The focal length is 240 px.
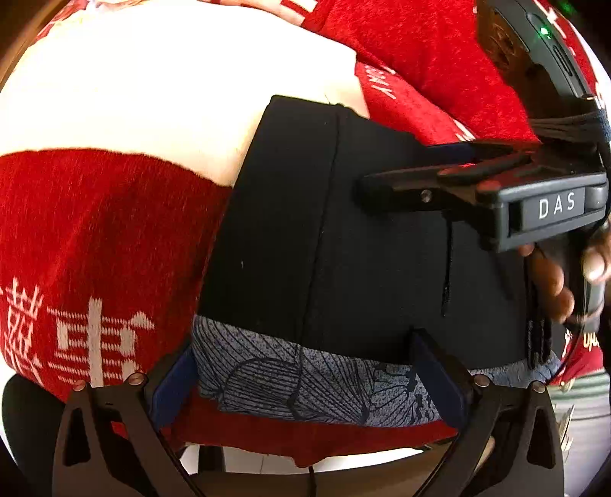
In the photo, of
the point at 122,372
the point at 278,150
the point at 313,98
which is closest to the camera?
the point at 122,372

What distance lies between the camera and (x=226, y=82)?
13.7 cm

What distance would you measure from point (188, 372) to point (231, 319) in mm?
31

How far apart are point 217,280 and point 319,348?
0.055m

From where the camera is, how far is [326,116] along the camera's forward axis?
138 mm

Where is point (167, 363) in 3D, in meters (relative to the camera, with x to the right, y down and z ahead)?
(-0.055, 0.040, 0.075)

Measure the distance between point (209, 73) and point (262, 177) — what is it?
12.4 cm

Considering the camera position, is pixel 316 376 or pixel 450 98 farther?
pixel 450 98

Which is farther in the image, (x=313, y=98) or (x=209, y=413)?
(x=313, y=98)

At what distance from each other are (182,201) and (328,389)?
117 mm

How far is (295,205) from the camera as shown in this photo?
0.375ft

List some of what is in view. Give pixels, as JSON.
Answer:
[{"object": "red blanket", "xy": [94, 229]}]

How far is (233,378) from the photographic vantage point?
0.306ft

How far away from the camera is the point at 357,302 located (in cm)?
10.9

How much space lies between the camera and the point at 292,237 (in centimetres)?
11.1

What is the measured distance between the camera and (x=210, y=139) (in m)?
0.120

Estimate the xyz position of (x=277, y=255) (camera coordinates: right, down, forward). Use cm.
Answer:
(-1.4, -0.2, 10.8)

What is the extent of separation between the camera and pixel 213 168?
0.117 m
